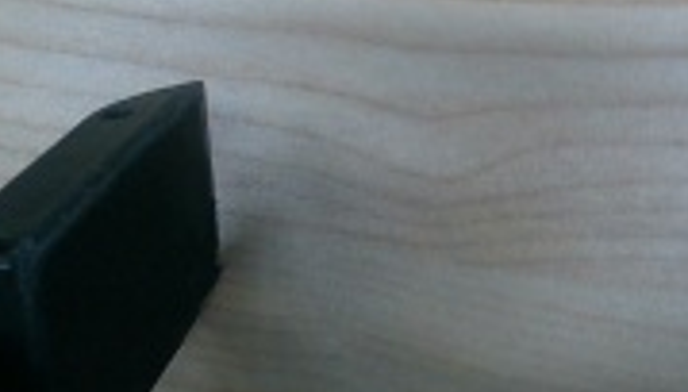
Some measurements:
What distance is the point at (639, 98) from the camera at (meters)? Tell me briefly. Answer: In this image, the depth of the point at (639, 98) is roughly 0.106 m.
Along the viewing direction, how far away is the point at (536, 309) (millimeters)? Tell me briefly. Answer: The camera is separated from the point at (536, 309) by 98 mm.
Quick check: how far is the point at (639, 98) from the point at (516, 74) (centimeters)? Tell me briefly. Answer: From the point at (639, 98) to the point at (516, 74) it is 1.7 cm.
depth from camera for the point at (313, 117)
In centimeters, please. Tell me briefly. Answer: The point at (313, 117) appears at a camera distance of 11.1 cm.
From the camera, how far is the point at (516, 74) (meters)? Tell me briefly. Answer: From the viewpoint of this photo, the point at (516, 74) is 0.109 m away.
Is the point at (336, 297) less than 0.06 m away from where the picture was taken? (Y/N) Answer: N.
